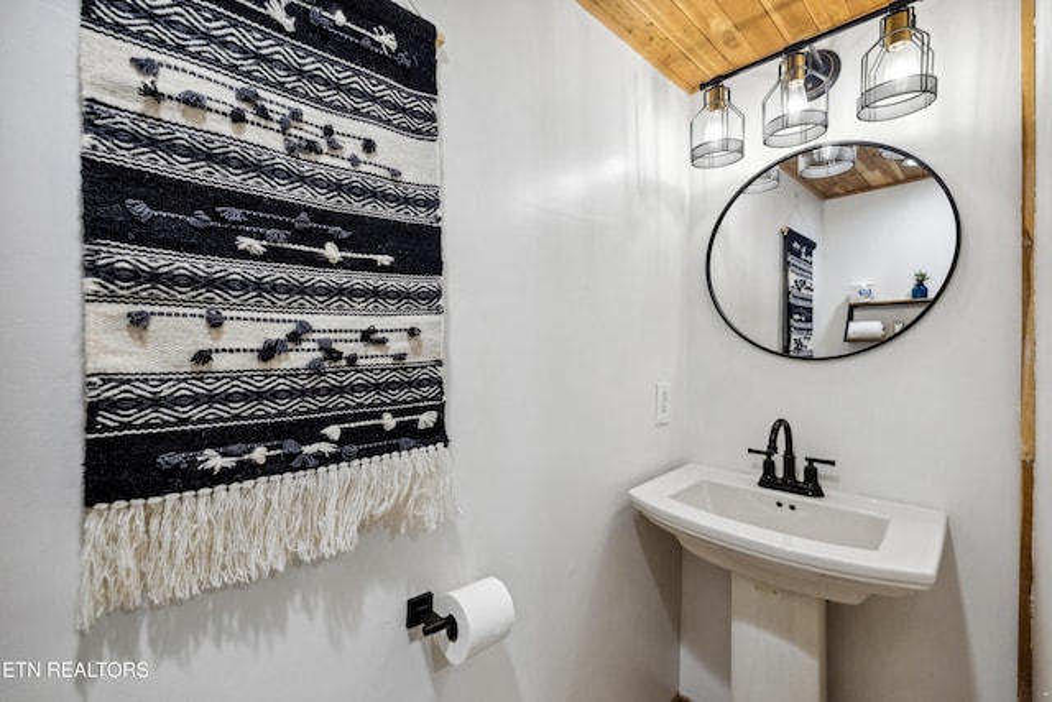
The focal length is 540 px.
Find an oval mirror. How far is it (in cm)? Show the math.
Pixel: (834, 250)
Edges: (712, 296), (955, 204)
Span in pixels = sqrt((955 - 712)^2 + (296 - 204)^2) = 260 px
Real span: about 53.7 cm
Distance from the camera = focal length * real span / span in pixels = 540 * 53.7 / 260 = 111.5 cm
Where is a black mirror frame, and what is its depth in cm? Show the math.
Pixel: (781, 161)
Edges: (705, 283), (955, 211)
Span in pixels = sqrt((955 - 705)^2 + (283 - 211)^2) = 260 px
Real span: about 60.7 cm
Distance from the camera = focal length * real span / span in pixels = 540 * 60.7 / 260 = 126.1 cm
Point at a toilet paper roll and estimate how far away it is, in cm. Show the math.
Pixel: (475, 617)
Edges: (446, 658), (502, 582)
Span in pixels = sqrt((502 - 446)^2 + (658 - 582)^2) = 94 px
Real span: about 13.5 cm
Distance from the camera = focal length * real span / span in pixels = 540 * 13.5 / 94 = 77.6 cm
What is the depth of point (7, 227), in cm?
53.4
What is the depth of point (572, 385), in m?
1.015
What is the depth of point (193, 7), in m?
0.595
